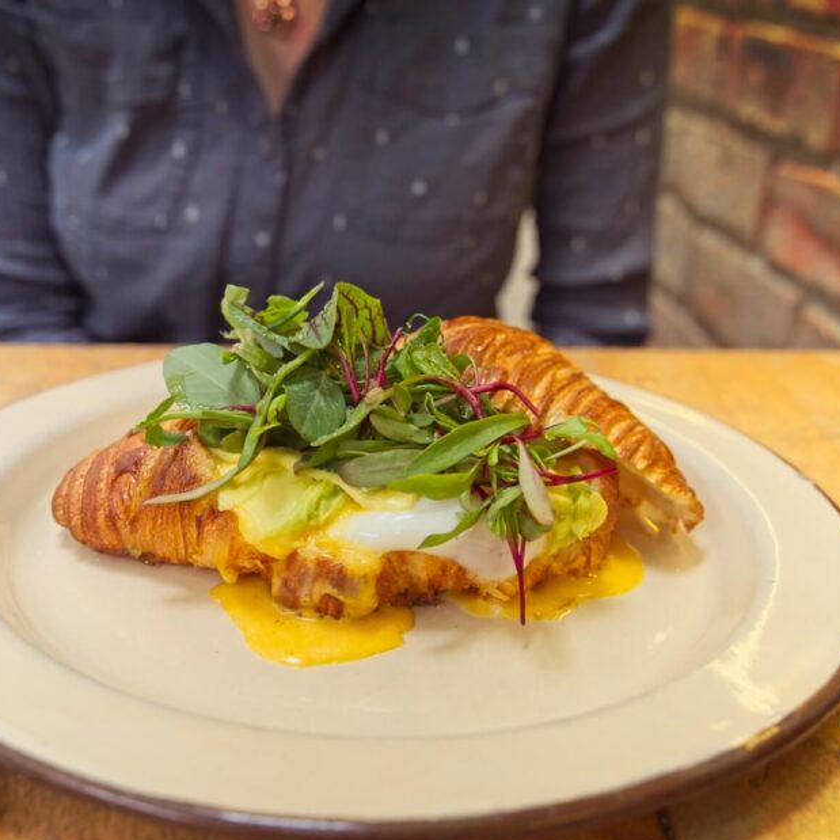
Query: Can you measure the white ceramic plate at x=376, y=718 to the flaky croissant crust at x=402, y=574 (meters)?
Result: 0.056 meters
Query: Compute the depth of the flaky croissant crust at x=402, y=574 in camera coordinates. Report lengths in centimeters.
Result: 39.7 centimeters
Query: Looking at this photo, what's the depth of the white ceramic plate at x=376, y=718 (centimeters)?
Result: 35.3 centimeters
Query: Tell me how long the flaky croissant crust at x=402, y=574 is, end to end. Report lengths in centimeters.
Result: 18.6 centimeters
